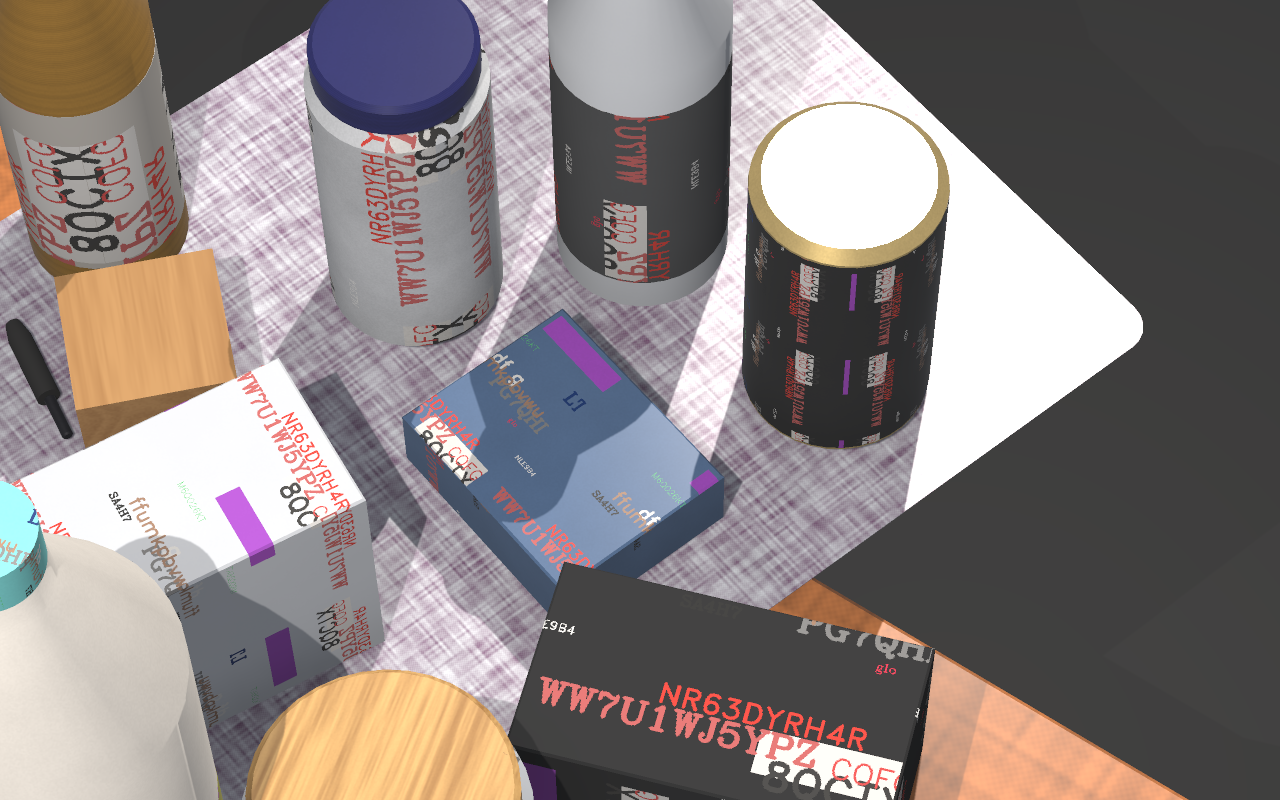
**What distance is the jar at pixel (405, 166) from the camera at? Give it in centimeters.**
123

**Along the viewing direction, how far away is the cube at pixel (142, 339)? Give it in centimeters.**
127

**distance from the cube at pixel (142, 339) to the plug at pixel (36, 373)? Give it in centimeters.**
7

**Ranking the surface at (219, 501) and the surface at (1120, 84) by distance from the camera, which comes out farther?**
surface at (1120, 84)

**How far is the plug at pixel (36, 373) from where the picture was taken? Give it in centimeters.**
132

**Work out how far the surface at (623, 727) is from the camera's viewpoint. Give it in centimeters.**
117

